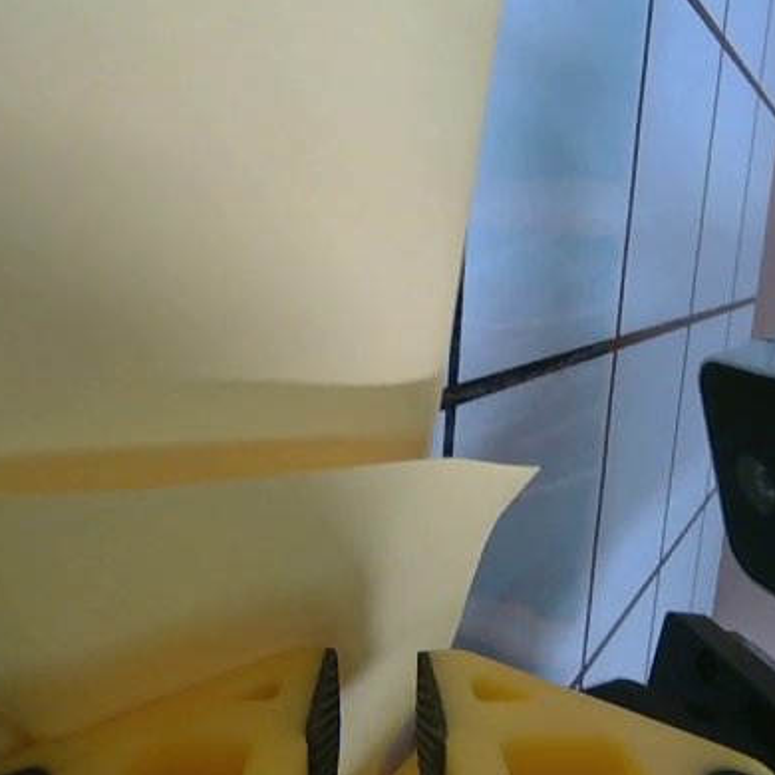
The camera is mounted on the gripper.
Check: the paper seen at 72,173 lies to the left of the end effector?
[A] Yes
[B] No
A

